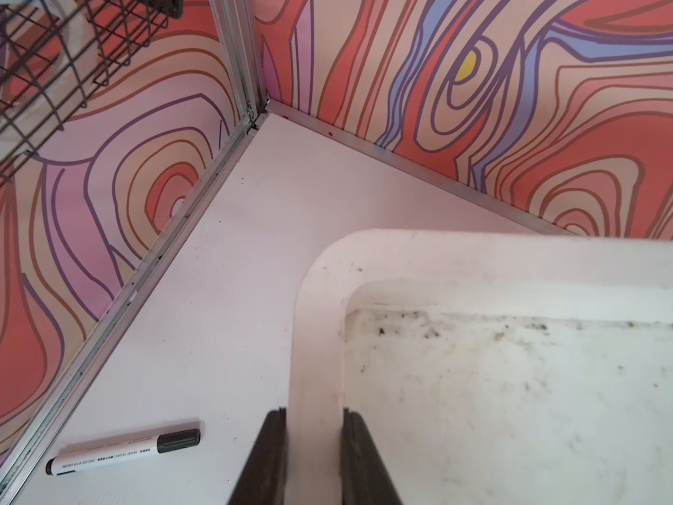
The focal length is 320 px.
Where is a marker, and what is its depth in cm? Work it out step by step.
Location: (73, 461)
Edges: (45, 467), (200, 437)
Size in pixels = sqrt((200 - 45)^2 + (467 - 437)^2) = 158 px
True size ≈ 14.7 cm
Distance from the camera = focal length * true size / size in pixels = 320 * 14.7 / 158 = 29.8 cm
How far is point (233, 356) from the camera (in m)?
0.349
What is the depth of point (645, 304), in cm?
10.2
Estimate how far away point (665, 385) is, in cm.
11.3
